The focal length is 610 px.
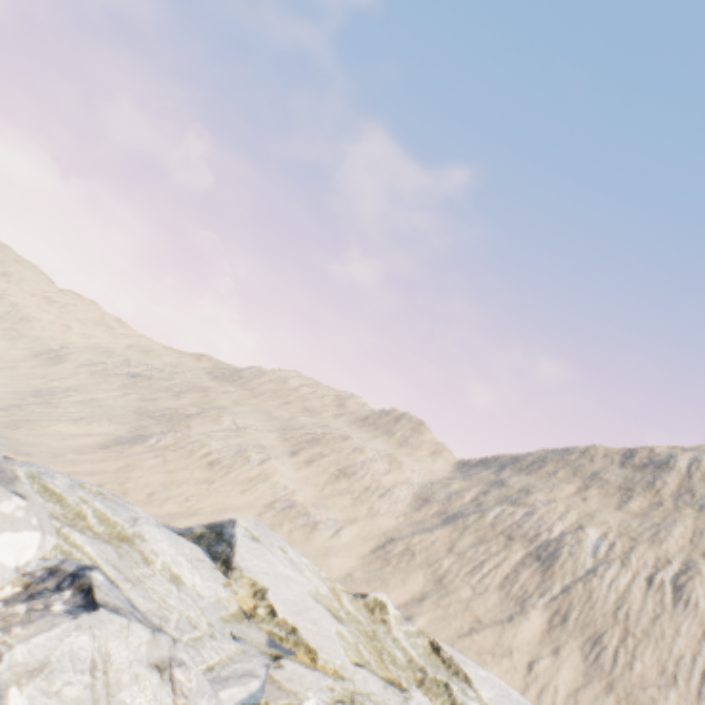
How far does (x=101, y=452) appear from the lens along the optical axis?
8140 cm

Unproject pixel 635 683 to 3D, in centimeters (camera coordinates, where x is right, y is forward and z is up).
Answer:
(2322, 4907, -2655)

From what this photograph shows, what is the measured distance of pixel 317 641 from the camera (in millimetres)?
18462

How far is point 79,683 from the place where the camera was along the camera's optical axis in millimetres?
9468

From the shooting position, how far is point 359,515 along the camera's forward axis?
80762 mm

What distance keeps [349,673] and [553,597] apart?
4913cm

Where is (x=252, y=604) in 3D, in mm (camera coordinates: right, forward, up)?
(-2680, 19214, -7298)

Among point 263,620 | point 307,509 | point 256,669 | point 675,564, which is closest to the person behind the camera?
point 256,669

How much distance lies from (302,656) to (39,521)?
10242 mm

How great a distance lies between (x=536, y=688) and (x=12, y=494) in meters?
49.8

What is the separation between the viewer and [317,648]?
59.5 ft

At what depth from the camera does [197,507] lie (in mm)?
71326

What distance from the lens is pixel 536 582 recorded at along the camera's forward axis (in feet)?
205

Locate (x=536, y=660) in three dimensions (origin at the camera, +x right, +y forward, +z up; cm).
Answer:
(1589, 5194, -2560)

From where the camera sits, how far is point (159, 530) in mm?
19429

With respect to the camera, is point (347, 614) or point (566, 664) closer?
point (347, 614)

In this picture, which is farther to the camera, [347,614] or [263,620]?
[347,614]

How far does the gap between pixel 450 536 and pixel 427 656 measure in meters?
54.3

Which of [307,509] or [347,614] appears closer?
[347,614]

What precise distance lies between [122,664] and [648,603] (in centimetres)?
6081

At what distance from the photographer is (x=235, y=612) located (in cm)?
1860

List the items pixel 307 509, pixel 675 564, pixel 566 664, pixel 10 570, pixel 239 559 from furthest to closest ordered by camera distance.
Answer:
pixel 307 509 > pixel 675 564 > pixel 566 664 > pixel 239 559 > pixel 10 570

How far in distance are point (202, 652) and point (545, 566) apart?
56902 mm
